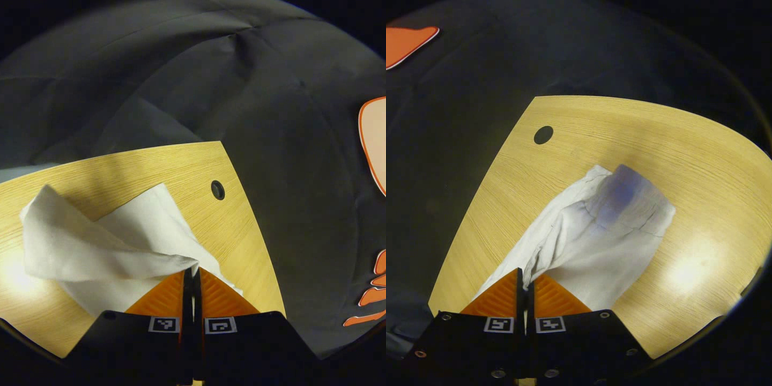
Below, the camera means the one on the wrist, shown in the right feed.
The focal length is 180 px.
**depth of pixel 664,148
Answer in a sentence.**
I'd say 25 cm.

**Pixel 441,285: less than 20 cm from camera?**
no

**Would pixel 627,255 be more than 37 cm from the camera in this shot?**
no

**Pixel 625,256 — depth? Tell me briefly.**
About 20 cm.

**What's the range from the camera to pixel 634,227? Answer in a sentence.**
The depth is 22 cm.

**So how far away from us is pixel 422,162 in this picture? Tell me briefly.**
About 27 cm from the camera.

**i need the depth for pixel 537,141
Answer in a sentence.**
It's about 40 cm away.

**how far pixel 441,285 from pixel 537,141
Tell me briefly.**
Approximately 69 cm.

